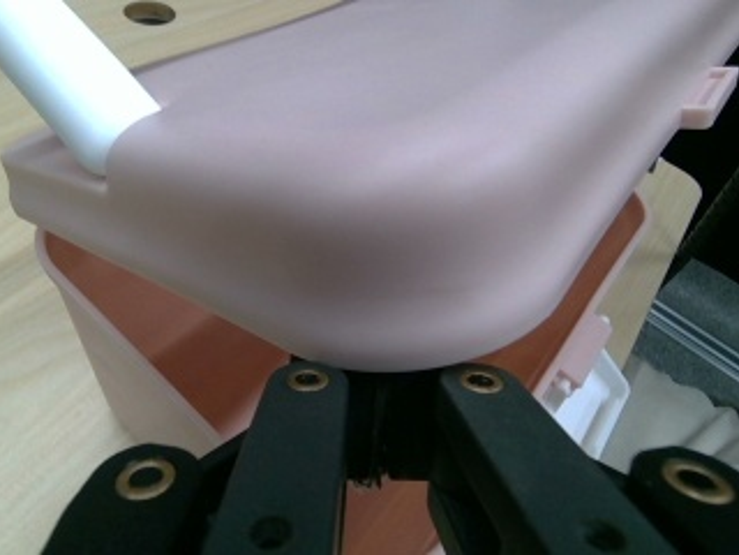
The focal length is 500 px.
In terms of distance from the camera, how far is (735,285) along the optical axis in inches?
59.21

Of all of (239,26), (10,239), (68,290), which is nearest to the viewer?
(68,290)

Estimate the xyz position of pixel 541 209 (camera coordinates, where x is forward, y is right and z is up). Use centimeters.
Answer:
(8.5, 2.8, 1.1)

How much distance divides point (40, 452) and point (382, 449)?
21.5 centimetres

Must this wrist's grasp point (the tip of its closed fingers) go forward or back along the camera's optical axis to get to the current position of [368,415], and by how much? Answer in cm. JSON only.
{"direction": "back", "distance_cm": 3.0}

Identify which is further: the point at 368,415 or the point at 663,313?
the point at 663,313

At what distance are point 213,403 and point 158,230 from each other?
18.1 cm

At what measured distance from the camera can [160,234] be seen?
0.092 meters

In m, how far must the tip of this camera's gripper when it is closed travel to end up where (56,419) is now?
0.203

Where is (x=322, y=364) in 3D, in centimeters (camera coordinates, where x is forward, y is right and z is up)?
(7.8, -0.8, -1.3)

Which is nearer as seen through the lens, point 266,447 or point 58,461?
point 266,447

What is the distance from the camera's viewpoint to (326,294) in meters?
0.078

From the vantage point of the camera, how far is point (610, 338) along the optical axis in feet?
1.183

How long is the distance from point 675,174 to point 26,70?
22.23 inches

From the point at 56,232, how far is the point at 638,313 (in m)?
0.379

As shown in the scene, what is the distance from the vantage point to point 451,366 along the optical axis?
0.082m

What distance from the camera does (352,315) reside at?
78 mm

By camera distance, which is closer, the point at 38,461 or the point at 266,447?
the point at 266,447

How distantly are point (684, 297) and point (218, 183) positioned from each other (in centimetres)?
160.1

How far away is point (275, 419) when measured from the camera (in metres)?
0.065

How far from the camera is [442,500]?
7.8cm

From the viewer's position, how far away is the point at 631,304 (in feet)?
1.267

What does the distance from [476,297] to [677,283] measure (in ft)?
5.254

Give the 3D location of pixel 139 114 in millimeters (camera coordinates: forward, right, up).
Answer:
(101, -49, 34)

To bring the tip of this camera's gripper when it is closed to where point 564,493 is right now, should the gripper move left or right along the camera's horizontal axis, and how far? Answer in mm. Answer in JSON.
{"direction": "right", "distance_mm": 21}

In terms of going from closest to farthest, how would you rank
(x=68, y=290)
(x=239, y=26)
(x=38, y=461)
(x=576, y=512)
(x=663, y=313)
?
(x=576, y=512) < (x=68, y=290) < (x=38, y=461) < (x=239, y=26) < (x=663, y=313)

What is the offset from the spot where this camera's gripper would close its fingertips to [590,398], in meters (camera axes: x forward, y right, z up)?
(0.212, 0.138, -0.068)
